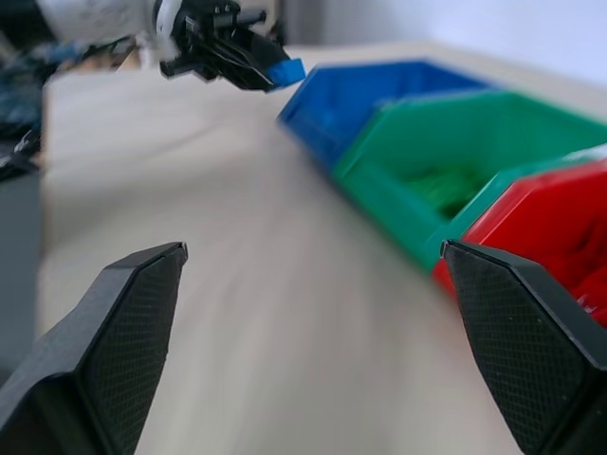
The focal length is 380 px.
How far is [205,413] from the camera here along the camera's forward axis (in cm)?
16.9

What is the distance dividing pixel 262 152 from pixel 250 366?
240mm

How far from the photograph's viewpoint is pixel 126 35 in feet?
1.017

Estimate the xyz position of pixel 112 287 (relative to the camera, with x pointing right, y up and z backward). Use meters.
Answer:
(-0.034, -0.011, -0.069)

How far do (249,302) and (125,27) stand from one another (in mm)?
247

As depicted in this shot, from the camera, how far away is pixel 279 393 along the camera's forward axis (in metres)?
0.177

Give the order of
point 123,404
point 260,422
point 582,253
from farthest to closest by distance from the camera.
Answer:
point 582,253, point 260,422, point 123,404

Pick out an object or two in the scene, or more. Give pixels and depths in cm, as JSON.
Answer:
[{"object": "blue block", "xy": [285, 71], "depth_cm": 28.8}]

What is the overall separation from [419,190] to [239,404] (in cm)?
18.1

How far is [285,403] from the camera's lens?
0.174 metres

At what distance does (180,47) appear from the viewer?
0.307 meters

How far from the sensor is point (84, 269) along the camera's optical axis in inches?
9.47

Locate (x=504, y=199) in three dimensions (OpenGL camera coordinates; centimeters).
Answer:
(10.6, 1.4, -19.2)

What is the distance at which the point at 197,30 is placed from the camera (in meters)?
0.293

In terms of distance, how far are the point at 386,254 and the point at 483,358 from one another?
17.4cm

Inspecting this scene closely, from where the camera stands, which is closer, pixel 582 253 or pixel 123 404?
pixel 123 404

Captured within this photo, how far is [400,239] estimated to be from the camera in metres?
0.233

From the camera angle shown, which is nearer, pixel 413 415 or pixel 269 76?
pixel 413 415
